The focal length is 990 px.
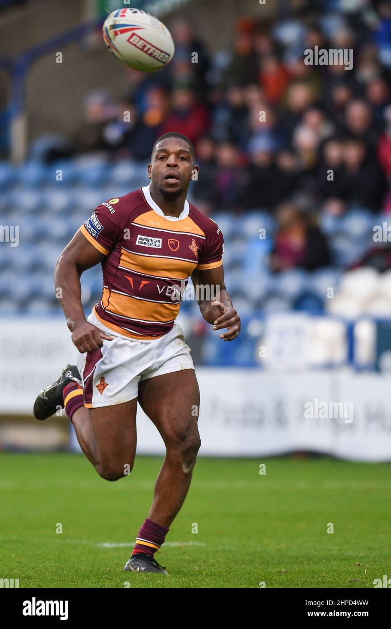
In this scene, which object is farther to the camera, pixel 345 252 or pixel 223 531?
pixel 345 252

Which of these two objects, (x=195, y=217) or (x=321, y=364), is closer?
(x=195, y=217)

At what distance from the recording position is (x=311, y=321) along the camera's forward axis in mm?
11812

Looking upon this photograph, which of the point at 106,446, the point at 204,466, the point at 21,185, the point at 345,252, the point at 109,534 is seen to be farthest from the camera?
the point at 21,185

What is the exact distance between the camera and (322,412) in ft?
37.9

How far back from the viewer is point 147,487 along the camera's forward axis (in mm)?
9891

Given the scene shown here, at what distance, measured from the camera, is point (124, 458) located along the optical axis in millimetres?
5754

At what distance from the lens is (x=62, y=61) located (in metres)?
18.5

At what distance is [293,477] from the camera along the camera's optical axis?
34.2ft

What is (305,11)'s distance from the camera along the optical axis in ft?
55.4

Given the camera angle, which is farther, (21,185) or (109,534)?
(21,185)

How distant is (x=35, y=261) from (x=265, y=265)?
397 cm

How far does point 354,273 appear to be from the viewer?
12844 millimetres

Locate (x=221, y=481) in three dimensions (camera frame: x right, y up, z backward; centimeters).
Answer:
(27, -172, -1023)

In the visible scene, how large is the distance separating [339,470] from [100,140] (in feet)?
27.5

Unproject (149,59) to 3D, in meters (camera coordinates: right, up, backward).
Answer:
(-0.30, 1.68, -6.55)

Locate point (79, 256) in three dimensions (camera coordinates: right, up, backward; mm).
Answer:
(-664, 331, -5695)

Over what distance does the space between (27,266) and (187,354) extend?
33.6 ft

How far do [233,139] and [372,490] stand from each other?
7.82m

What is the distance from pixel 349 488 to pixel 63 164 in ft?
31.1

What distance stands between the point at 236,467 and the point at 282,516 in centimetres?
321

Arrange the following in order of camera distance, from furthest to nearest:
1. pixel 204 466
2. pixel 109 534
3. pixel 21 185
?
pixel 21 185, pixel 204 466, pixel 109 534

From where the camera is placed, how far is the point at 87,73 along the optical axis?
18.8 metres
